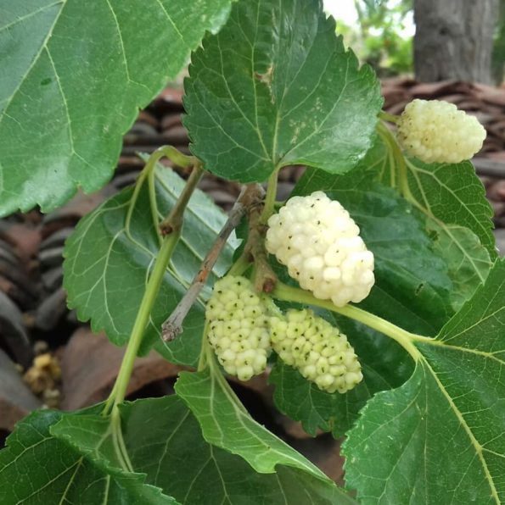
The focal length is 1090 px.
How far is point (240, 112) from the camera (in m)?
0.206
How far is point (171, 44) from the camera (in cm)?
16.9
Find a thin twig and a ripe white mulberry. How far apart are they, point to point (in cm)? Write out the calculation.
Thin twig: pixel (209, 262), depth: about 21.4 cm
Ripe white mulberry: pixel (322, 248), depth: about 19.1 cm
Difference in the image plane: about 2.1 cm
Depth difference = 21.4 - 19.1 = 2.3 cm
Total distance = sqrt(difference in the image plane^2 + depth difference^2) = sqrt(2.1^2 + 2.3^2) = 3.1 cm
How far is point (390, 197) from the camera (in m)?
0.233
